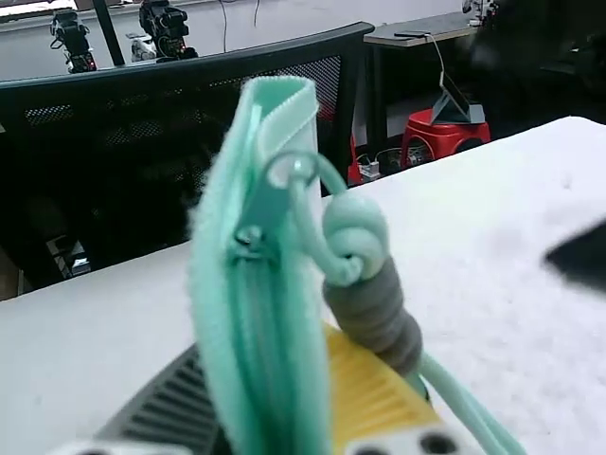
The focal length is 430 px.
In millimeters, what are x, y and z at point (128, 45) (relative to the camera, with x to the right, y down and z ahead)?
(-576, -598, 1415)

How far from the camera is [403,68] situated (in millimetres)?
2034

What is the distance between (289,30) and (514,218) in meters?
1.86

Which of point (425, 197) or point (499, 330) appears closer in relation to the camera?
point (499, 330)

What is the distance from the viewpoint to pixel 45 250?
1.48 metres

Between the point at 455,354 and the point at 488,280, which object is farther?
the point at 488,280

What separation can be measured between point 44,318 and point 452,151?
1.66 meters

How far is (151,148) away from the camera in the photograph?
54.3 cm

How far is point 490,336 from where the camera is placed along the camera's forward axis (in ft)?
1.02

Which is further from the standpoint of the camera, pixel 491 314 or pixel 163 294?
pixel 163 294

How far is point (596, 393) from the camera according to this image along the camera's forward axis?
26.1 centimetres

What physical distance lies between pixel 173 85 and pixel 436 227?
12.90 inches

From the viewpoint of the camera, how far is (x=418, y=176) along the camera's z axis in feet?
1.82

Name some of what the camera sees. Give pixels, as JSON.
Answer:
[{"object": "mint cord", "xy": [352, 232]}, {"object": "grey bead", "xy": [379, 318]}]

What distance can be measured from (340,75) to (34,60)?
4.836 ft

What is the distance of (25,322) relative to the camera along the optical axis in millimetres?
397

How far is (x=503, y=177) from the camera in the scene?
520mm

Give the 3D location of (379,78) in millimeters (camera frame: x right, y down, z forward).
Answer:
(359, -703, 2018)
